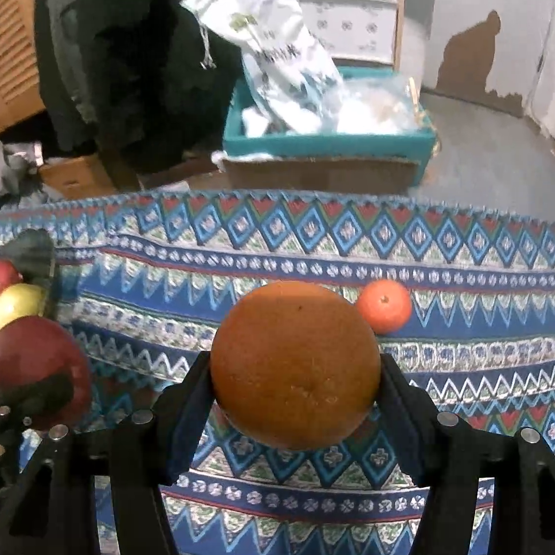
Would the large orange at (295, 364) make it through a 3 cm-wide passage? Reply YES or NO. NO
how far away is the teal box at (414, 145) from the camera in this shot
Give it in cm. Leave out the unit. 43.7
